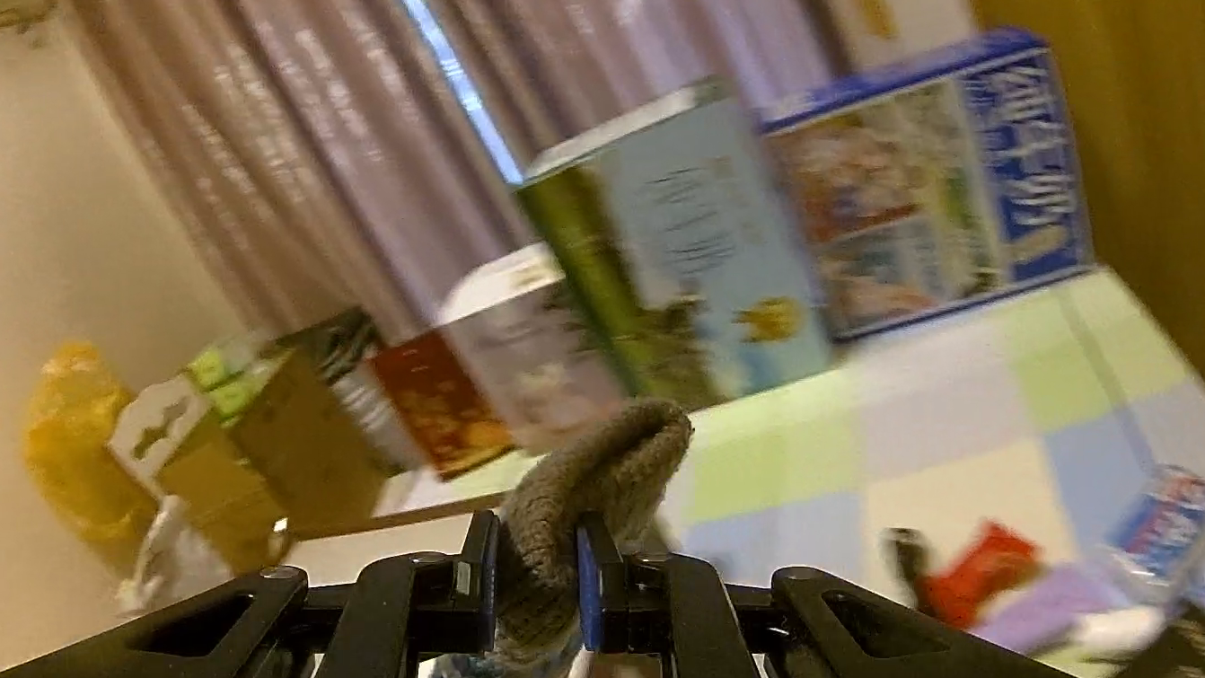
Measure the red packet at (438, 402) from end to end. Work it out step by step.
Actual size ≈ 16.5 cm
Opposite edges: (398, 345), (481, 464)
Size in pixels = √((481 − 398)² + (464 − 345)²) = 145 px
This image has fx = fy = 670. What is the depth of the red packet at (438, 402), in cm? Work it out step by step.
Distance = focal length × actual size / size in pixels = 670 × 16.5 / 145 = 76.2 cm
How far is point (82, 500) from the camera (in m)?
1.317
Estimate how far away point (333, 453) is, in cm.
139.9
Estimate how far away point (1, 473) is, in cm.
121.9
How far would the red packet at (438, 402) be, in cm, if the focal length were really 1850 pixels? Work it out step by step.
Distance = focal length × actual size / size in pixels = 1850 × 16.5 / 145 = 210.5 cm
